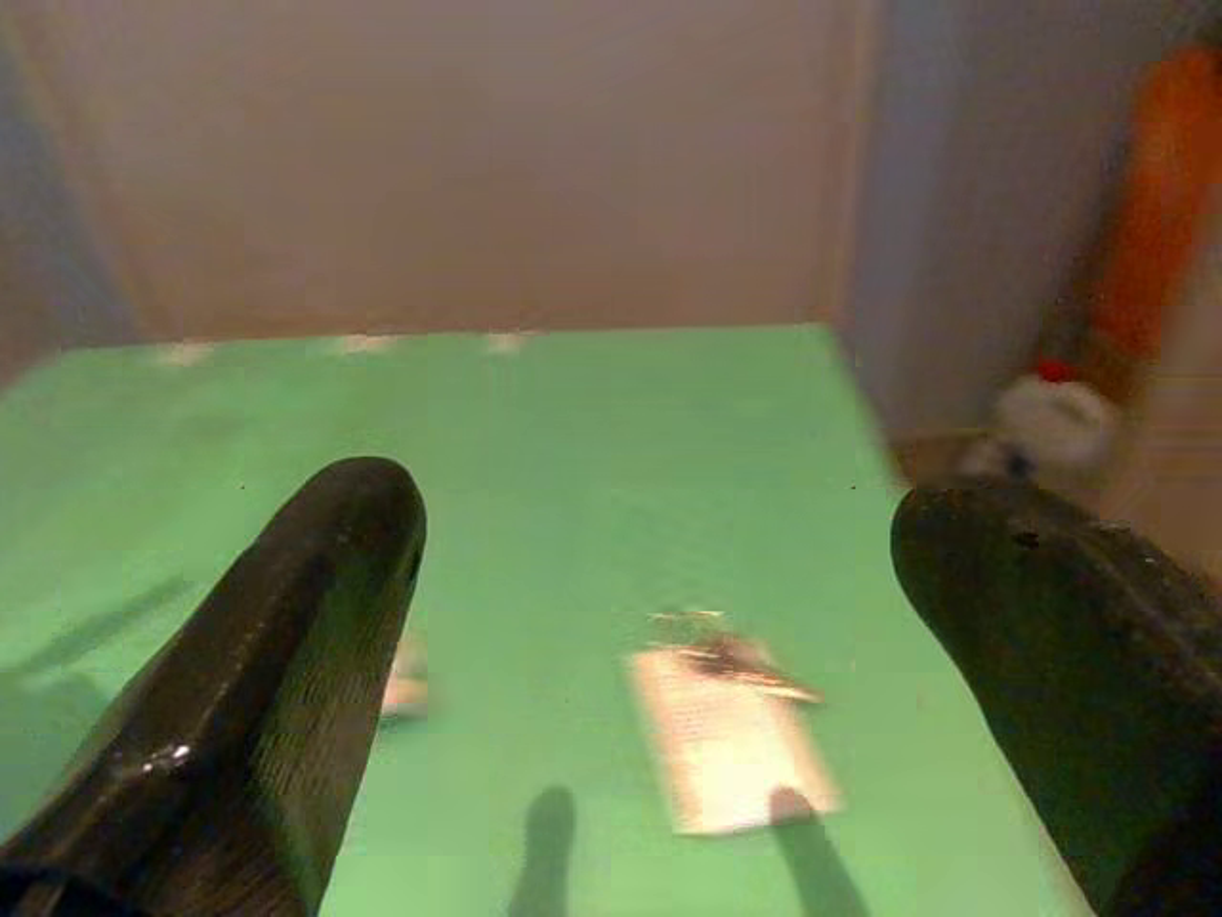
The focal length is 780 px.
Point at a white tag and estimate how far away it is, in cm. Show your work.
Location: (739, 765)
Endpoints: (655, 755), (792, 716)
Size in pixels = sqrt((792 - 655)^2 + (755 - 716)^2) = 142 px
Physical size: about 5.5 cm
Distance from the camera = focal length * physical size / size in pixels = 780 * 5.5 / 142 = 30.2 cm
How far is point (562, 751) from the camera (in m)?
0.287
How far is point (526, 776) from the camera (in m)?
0.279
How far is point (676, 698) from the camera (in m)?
0.303
